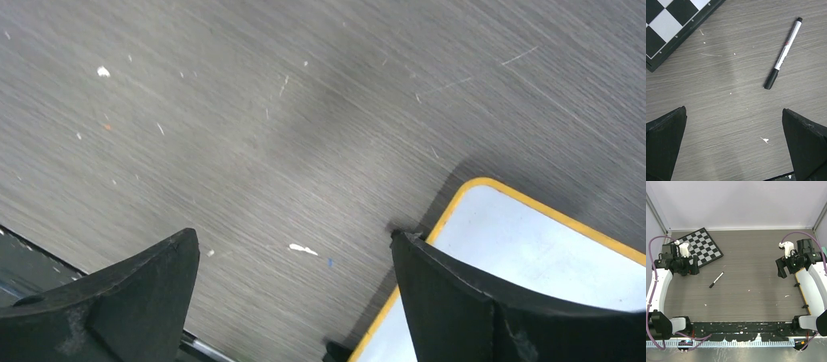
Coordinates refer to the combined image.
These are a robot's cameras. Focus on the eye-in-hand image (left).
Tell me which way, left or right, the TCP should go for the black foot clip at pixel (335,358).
right

